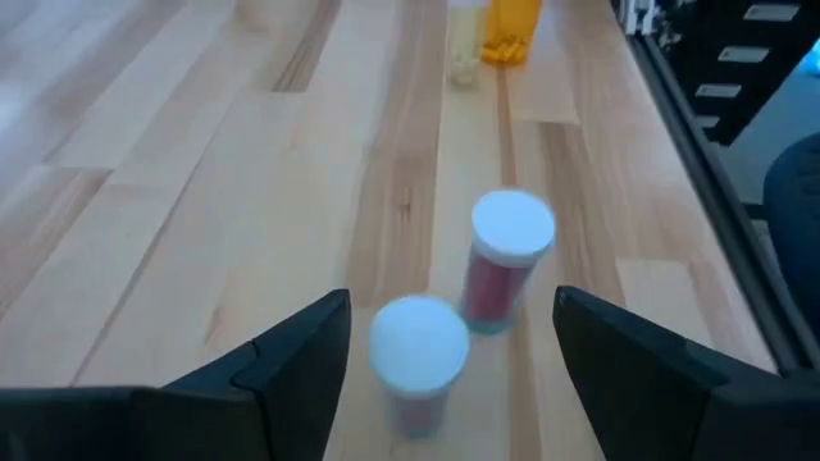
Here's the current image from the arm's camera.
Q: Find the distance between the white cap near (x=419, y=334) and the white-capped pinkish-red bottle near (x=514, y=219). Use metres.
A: 0.049 m or so.
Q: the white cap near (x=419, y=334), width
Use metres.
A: 0.025 m or so.
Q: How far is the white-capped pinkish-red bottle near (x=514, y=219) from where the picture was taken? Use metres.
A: Looks like 0.130 m.
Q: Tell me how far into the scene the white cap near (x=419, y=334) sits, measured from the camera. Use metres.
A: Looks like 0.105 m.
